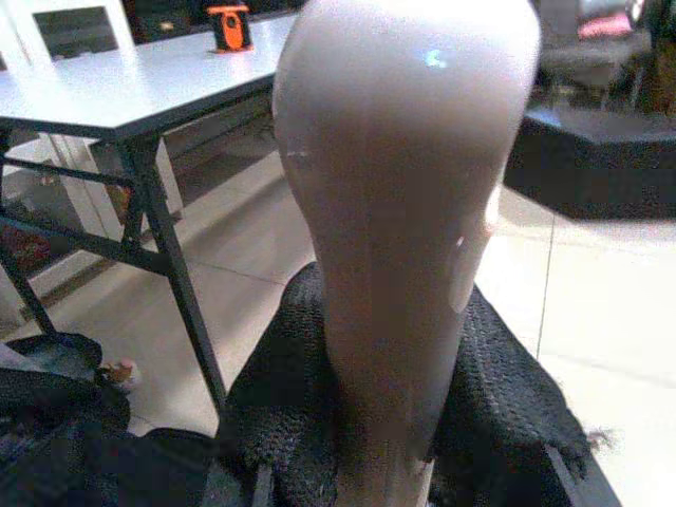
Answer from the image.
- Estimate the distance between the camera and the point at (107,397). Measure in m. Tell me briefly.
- It's about 0.905 m away.
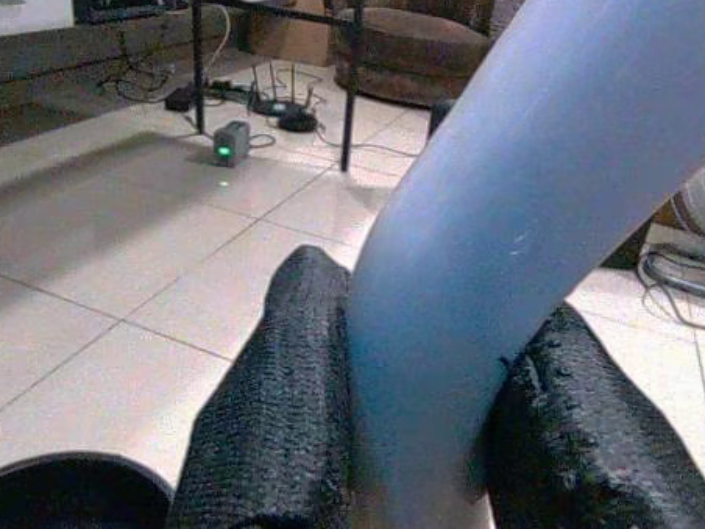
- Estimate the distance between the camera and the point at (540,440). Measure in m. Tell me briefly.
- It's about 0.062 m away.
